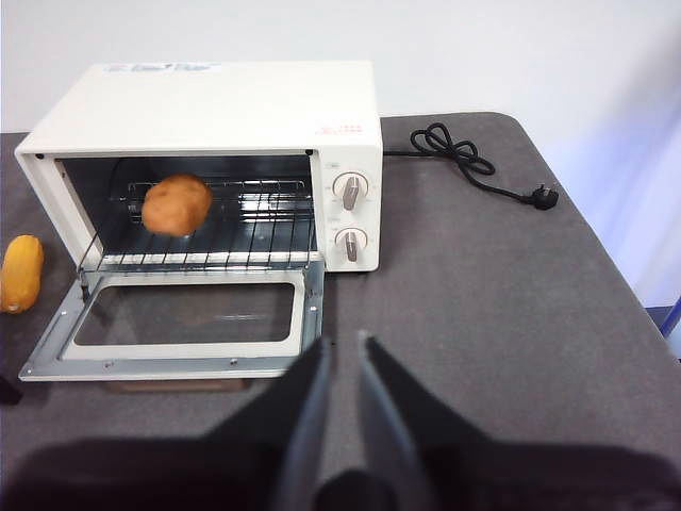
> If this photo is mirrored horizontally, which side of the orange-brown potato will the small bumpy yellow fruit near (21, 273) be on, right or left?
right
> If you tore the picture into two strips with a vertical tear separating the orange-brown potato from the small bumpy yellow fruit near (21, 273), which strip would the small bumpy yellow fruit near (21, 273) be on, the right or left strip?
left
